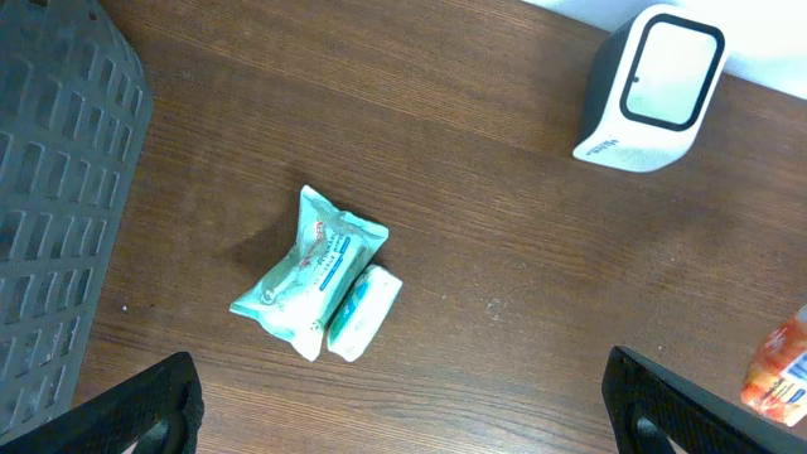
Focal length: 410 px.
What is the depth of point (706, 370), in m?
0.414
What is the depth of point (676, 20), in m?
0.330
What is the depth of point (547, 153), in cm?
40.4
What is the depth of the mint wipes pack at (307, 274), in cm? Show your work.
Real span ≈ 11.6 cm
Edges: (272, 333), (347, 211)
Span in the image = √((347 - 272)² + (333 - 211)²) = 143 px
Distance = focal length × real span / span in the image = 410 × 11.6 / 143 = 33.3 cm
